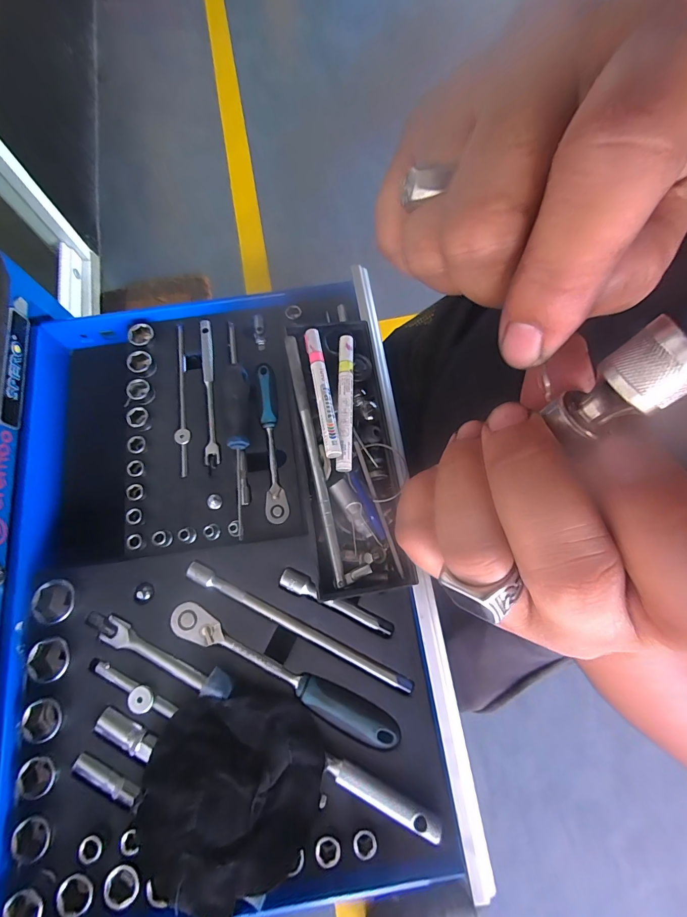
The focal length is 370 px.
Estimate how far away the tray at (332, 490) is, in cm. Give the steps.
Edges: (292, 333), (331, 598)
True span across the view ≈ 27.4 cm
Apparent span = √((331 − 292)² + (598 − 333)²) = 268 px
Depth = focal length × true span / apparent span = 370 × 27.4 / 268 = 37.8 cm
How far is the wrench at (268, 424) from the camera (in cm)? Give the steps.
Edges: (267, 365), (278, 525)
True span across the view ≈ 18.4 cm
Apparent span = √((278 − 267)² + (525 − 365)²) = 160 px
Depth = focal length × true span / apparent span = 370 × 18.4 / 160 = 42.5 cm
